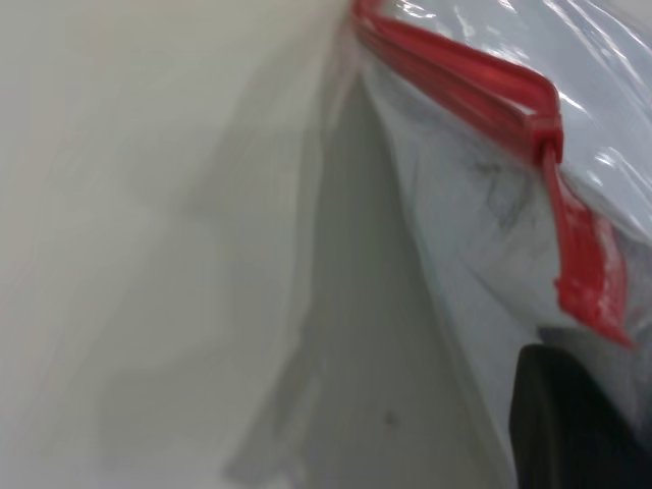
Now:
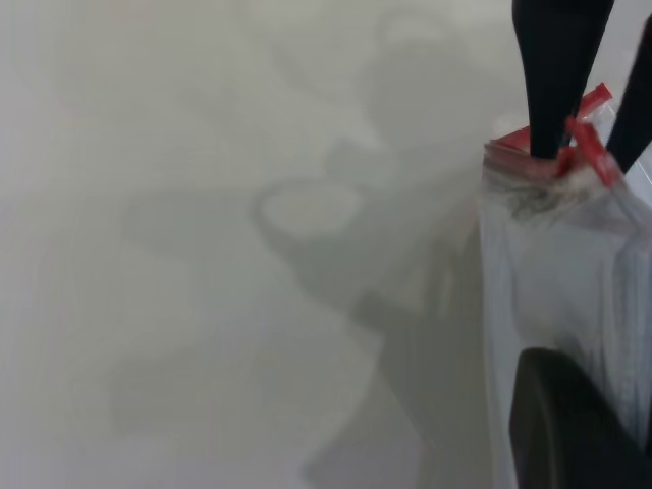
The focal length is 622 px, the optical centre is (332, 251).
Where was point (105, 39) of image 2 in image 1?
out of view
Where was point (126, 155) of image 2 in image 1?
out of view
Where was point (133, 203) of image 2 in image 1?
out of view
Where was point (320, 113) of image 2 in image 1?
out of view
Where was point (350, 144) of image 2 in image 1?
out of view
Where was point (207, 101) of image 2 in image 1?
out of view
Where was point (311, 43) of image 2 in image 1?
out of view
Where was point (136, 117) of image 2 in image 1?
out of view
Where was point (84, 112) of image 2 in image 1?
out of view
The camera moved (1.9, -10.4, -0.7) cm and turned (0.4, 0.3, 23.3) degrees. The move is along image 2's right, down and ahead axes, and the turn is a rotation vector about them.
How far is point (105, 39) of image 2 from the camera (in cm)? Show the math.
In image 1: out of view, so can't triangulate
Depth ≈ 31.9 cm
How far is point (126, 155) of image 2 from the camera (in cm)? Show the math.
In image 1: out of view, so can't triangulate
Depth ≈ 29.1 cm
